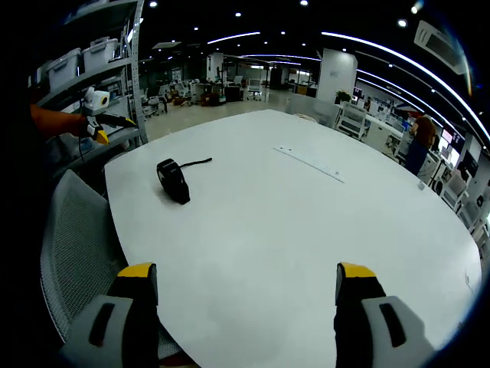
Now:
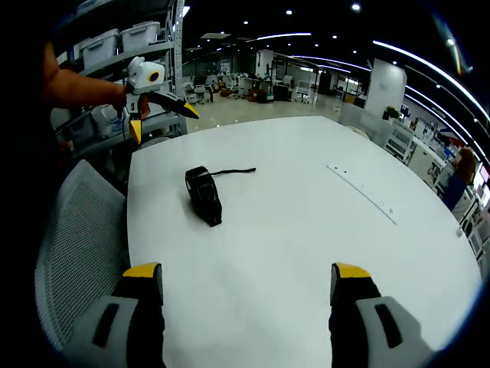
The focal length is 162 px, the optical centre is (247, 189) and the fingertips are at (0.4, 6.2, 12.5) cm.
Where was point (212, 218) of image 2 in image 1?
[182, 198]
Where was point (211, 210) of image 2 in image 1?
[180, 190]
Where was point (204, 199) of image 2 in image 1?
[174, 183]
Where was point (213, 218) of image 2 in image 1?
[182, 198]
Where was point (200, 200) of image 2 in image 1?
[171, 182]
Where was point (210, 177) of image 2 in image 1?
[176, 165]
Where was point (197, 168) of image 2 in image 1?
[166, 160]
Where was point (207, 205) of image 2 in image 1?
[176, 186]
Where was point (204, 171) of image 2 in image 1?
[172, 161]
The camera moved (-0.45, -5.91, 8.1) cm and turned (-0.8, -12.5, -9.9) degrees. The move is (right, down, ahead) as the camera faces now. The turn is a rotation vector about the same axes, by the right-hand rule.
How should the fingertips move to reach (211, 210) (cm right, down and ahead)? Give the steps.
Same point in image 1: (180, 190)
Lens distortion: small
Without the rotation = (180, 190) rotated by (0.8, 12.5, 9.9) degrees = (219, 180)
Parallax in y = 180 − 210 = -30 px
Pixels from centre = 180 − 189 = -9 px
Depth = (focal length × move down − pixels from centre × move ahead) ÷ parallax = (162 × (-5.91) − (-9) × 8.1) ÷ (-30) = (-957.42 − (-72.9)) ÷ (-30) = -884.52 ÷ (-30) = 29.5 cm
Right of the camera ≈ -6.7 cm
Down from the camera ≈ 4.0 cm
Offset = (right, down, depth) − fingertips = (-6.7, 4.0, 29.5) − (0.4, 6.2, 12.5) = (-7.1, -2.2, 17.0) cm
Between the fingers? no
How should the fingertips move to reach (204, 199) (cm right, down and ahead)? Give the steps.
Same point in image 1: (174, 183)
Lens distortion: too large to triangulate
Depth ≈ 27.6 cm
Right of the camera ≈ -7.5 cm
Down from the camera ≈ 1.8 cm
Offset = (right, down, depth) − fingertips = (-7.5, 1.8, 27.6) − (0.4, 6.2, 12.5) = (-7.9, -4.4, 15.1) cm
Between the fingers? no
